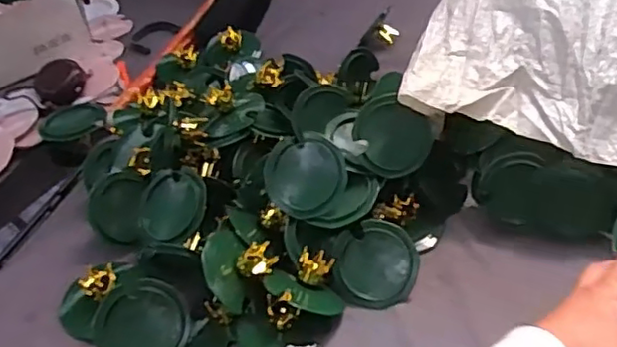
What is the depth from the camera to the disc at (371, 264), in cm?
54.5
